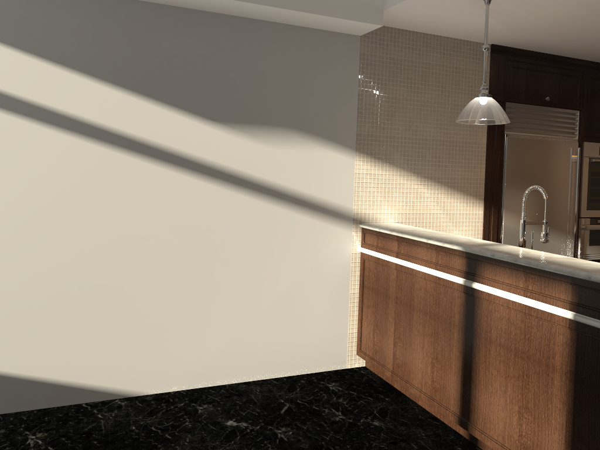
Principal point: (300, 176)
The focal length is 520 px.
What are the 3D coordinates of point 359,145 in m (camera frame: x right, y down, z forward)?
(0.44, -0.23, 3.87)

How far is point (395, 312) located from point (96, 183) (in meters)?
2.10

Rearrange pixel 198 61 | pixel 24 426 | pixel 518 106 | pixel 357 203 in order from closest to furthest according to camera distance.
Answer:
pixel 24 426, pixel 198 61, pixel 357 203, pixel 518 106

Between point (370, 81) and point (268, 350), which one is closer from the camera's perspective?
point (268, 350)

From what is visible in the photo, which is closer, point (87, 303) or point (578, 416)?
point (578, 416)

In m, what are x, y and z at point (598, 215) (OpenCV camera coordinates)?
(2.83, 0.38, 4.91)

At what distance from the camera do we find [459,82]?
13.9ft

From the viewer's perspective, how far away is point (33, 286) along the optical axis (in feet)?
9.94

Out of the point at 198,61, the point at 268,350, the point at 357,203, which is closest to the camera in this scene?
the point at 198,61

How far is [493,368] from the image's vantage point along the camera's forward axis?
266 cm

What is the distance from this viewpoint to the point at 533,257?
2524 millimetres

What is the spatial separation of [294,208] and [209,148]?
0.74m

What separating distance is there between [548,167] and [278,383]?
3007 millimetres

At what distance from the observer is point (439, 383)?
3.03 metres

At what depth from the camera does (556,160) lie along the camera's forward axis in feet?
15.3

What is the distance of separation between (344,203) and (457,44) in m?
1.63

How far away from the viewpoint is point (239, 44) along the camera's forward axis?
11.4 ft

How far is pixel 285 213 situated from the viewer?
12.0ft

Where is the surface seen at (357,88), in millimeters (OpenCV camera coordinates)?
(430, -655, 3851)

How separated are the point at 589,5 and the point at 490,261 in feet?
6.06

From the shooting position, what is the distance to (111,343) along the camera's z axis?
10.5 feet

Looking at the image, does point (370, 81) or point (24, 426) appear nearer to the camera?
point (24, 426)

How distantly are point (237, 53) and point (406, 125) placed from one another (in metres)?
1.43
